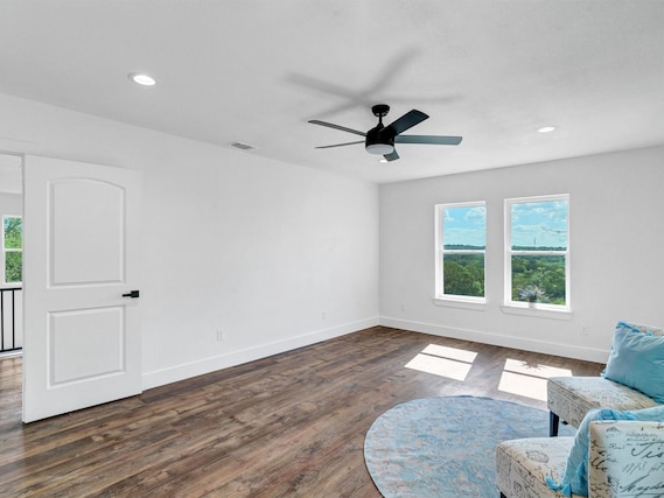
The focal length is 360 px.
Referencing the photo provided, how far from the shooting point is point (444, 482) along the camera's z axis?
7.33 ft

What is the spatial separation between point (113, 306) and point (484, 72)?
3.66 meters

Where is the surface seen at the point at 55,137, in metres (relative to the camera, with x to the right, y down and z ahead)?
(-2.40, -0.97, 3.16)

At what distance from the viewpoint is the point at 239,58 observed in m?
2.33

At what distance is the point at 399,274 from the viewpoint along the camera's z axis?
21.4 feet

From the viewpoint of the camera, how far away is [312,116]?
3.31m

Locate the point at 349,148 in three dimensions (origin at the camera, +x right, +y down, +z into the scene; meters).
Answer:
(0.21, -1.21, 4.39)

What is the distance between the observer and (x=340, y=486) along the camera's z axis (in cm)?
221

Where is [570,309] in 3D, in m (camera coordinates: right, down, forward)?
(3.15, 0.80, 4.84)

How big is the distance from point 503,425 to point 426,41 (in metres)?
2.89

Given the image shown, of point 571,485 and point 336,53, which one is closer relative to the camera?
point 571,485

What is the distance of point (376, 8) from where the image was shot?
181 cm

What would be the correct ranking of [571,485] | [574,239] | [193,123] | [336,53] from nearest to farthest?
[571,485] → [336,53] → [193,123] → [574,239]

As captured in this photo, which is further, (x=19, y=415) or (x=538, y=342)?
(x=538, y=342)

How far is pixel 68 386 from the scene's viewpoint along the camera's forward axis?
315cm

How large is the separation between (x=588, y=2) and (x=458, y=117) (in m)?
1.54

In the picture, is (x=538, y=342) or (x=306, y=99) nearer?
(x=306, y=99)

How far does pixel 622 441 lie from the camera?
1.16 m

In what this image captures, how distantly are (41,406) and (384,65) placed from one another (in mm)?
3767

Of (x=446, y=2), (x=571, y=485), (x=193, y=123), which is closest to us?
(x=571, y=485)

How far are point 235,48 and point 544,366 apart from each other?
15.3 ft

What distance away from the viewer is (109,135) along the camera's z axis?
347 centimetres

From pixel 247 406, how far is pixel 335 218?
10.9 feet
